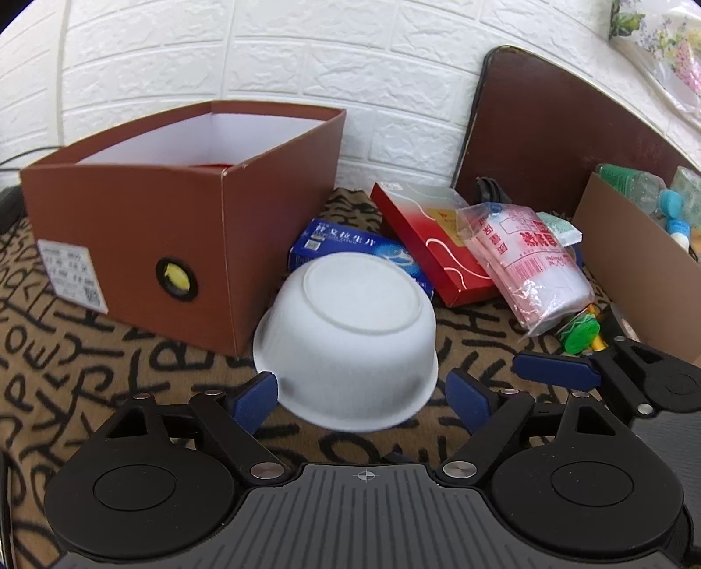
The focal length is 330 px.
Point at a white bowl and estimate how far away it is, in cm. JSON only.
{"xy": [350, 332], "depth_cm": 14.8}
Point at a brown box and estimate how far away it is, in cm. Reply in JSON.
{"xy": [131, 218], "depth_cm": 12.0}
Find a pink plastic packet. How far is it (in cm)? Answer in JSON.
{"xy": [530, 262], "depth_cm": 21.7}
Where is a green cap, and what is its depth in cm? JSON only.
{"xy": [580, 335], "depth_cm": 22.3}
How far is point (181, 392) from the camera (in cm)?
15.1
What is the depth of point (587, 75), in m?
0.30
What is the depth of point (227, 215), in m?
0.12
